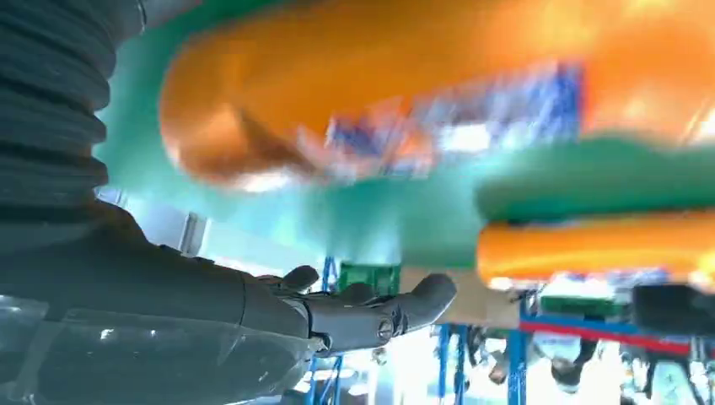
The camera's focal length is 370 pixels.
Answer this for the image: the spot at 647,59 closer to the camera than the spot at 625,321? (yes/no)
Yes.

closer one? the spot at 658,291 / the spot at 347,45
spot at 347,45

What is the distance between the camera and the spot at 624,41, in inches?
3.6

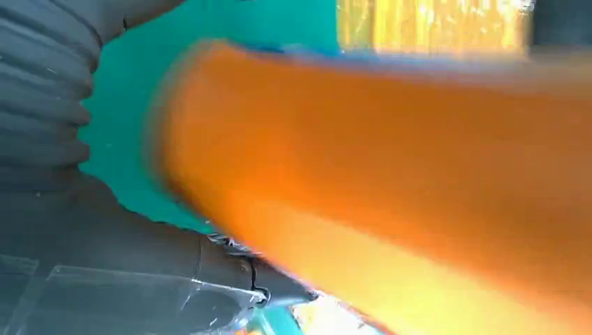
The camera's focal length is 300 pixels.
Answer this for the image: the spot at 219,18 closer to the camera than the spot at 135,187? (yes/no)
Yes.

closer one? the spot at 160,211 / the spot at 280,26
spot at 280,26

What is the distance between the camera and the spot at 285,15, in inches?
7.8

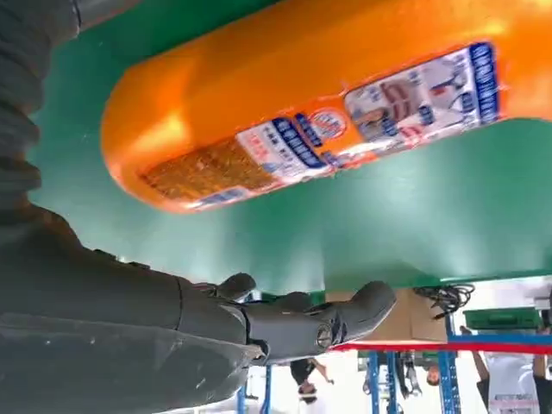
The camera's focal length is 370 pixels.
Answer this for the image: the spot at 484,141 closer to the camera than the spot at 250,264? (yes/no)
Yes.

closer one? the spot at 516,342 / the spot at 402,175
spot at 402,175

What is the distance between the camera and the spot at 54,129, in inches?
10.9

